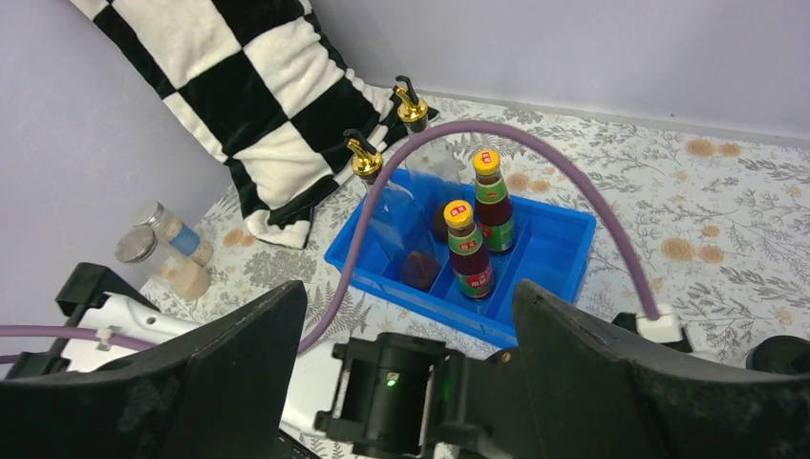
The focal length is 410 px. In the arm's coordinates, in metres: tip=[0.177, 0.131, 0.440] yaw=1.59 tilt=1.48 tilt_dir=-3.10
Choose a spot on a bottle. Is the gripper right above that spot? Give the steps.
Bottle: pixel (493, 201)
Spot straight below the gripper: (465, 381)
Offset right in the image ≈ 0.032 m
Offset up in the image ≈ 0.272 m
Image right, in the arm's axes = (cos(yaw), sin(yaw)) = (cos(1.59), sin(1.59)) = (-0.019, 1.000)
Image up, in the arm's axes = (-sin(yaw), cos(yaw)) = (-1.000, -0.019)
Move = offset right × image right + offset up × image up = 0.032 × (-0.019, 1.000) + 0.272 × (-1.000, -0.019) = (-0.273, 0.027) m
New position = tip + move = (0.177, 0.131) + (-0.273, 0.027) = (-0.096, 0.158) m
Length of the move = √((-0.273)² + 0.027²) = 0.274 m
Lined up (within 0.02 m)? 0.274 ≥ 0.02, so no
